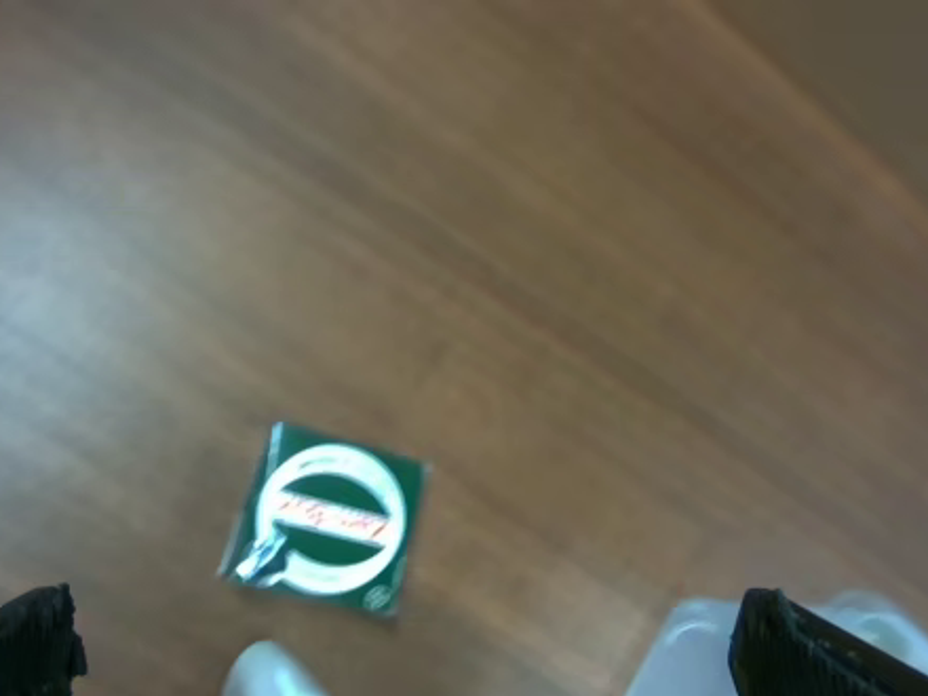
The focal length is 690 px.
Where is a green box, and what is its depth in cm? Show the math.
Pixel: (319, 540)
Endpoints: (247, 499), (409, 538)
Apparent size = sqrt((409 - 247)^2 + (538 - 499)^2) = 167 px
Actual size: about 6.4 cm
Depth = focal length * actual size / apparent size = 690 * 6.4 / 167 = 26.4 cm
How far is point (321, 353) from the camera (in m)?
0.302
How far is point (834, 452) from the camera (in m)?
0.378
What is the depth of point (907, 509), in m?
0.387
